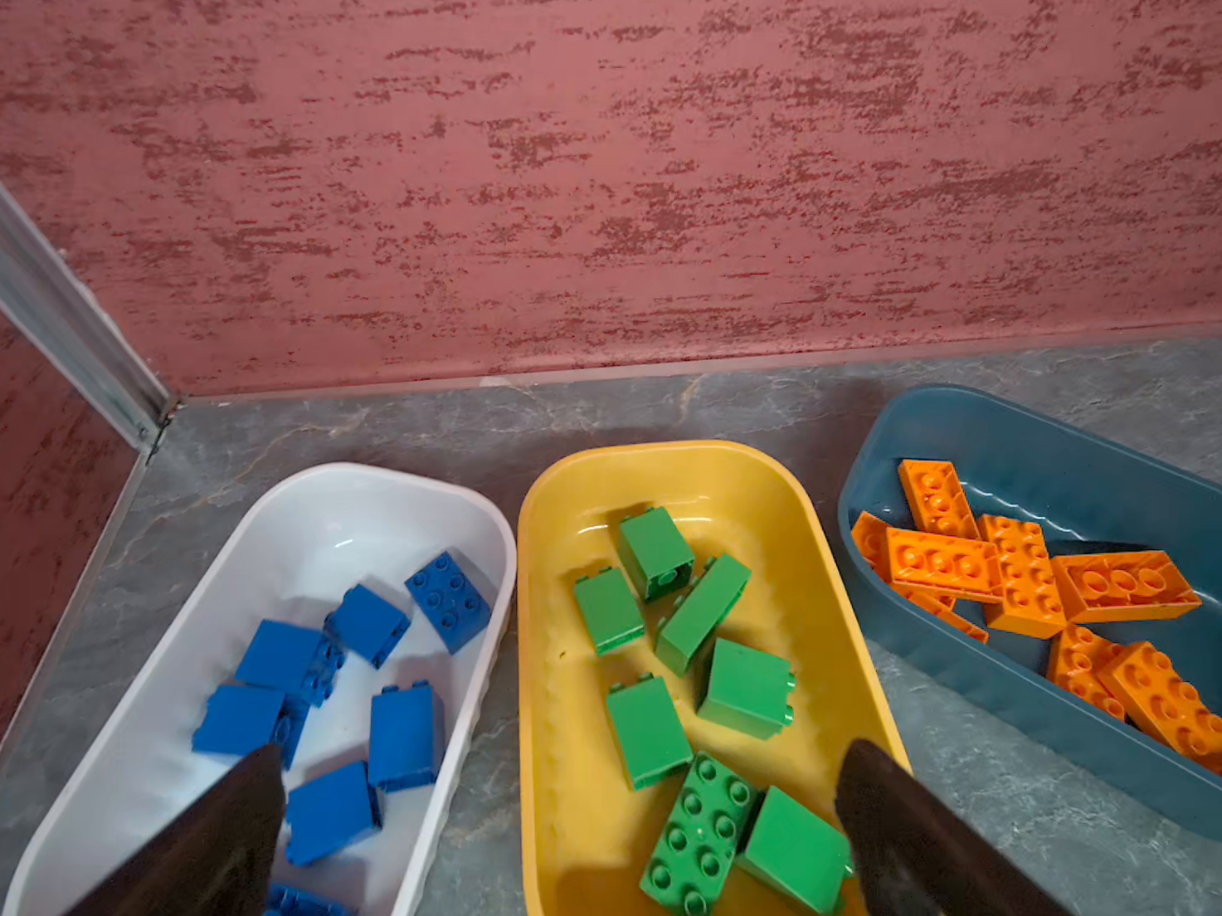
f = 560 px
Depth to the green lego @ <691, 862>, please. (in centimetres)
25.7 cm
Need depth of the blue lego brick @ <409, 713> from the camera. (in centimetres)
28.7 cm
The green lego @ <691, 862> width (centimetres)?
3.4 cm
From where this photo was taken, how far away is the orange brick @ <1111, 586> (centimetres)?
32.1 cm
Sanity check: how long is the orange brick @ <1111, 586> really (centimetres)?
7.2 cm
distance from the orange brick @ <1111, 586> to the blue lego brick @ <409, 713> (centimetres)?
39.8 cm
